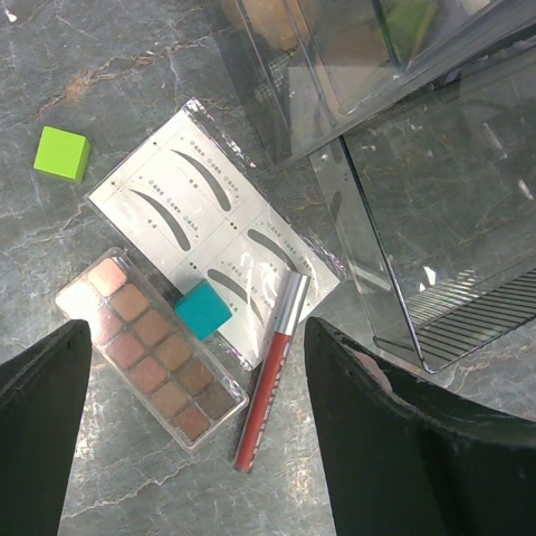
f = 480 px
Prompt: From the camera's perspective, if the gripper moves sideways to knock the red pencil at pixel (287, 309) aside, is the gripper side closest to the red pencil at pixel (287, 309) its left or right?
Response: right

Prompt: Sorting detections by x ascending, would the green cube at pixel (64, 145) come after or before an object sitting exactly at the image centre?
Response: before

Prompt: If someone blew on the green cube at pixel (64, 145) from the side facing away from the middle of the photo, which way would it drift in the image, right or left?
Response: right

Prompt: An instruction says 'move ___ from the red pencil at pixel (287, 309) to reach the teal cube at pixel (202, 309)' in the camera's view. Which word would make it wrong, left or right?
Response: right

